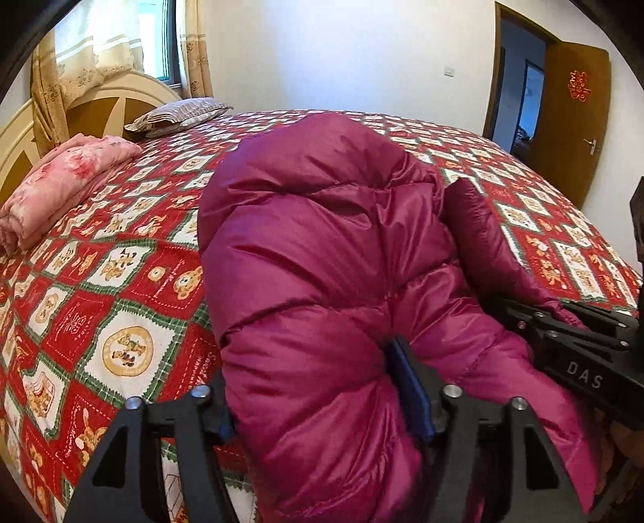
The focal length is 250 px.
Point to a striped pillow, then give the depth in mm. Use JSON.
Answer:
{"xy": [181, 115], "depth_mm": 899}

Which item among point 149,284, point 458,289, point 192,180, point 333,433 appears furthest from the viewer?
point 192,180

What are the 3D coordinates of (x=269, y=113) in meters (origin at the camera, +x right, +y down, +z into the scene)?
(-0.293, -0.877, 1.096)

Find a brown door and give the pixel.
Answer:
(576, 117)

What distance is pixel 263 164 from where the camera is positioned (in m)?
0.115

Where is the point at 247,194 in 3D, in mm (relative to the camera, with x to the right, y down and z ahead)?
(-38, -40, 112)

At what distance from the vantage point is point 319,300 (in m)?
0.097

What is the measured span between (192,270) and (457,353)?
0.233 metres

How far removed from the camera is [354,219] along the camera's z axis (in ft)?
0.406

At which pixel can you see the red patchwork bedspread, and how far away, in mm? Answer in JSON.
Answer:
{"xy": [121, 282], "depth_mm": 200}

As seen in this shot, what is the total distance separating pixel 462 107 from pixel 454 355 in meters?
2.507

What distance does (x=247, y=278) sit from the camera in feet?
0.305

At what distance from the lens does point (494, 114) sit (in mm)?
2650

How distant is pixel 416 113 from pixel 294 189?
2329 mm

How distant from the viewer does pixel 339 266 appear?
0.357ft

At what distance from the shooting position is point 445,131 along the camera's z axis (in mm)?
921

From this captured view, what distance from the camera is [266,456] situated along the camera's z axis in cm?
6.5

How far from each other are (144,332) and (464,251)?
0.248m

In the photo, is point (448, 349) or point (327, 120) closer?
point (448, 349)

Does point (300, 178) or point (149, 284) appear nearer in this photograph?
point (300, 178)

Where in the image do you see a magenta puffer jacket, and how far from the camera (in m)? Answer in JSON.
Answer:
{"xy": [322, 250], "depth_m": 0.107}

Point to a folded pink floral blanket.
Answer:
[60,189]
